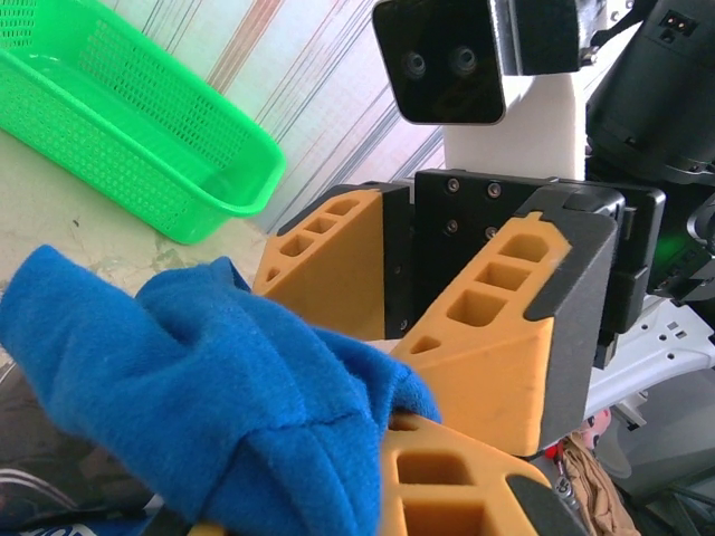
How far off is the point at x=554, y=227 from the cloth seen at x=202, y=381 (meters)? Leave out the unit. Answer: 0.092
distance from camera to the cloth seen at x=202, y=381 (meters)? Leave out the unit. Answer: 0.058
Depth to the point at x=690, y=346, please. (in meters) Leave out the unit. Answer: 0.403
